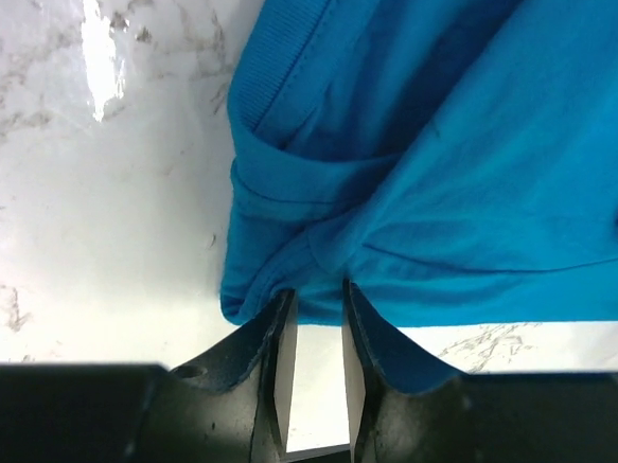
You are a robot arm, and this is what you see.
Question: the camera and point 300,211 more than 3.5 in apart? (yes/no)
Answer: yes

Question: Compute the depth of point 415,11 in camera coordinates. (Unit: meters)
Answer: Point 415,11 sits about 0.093 m away.

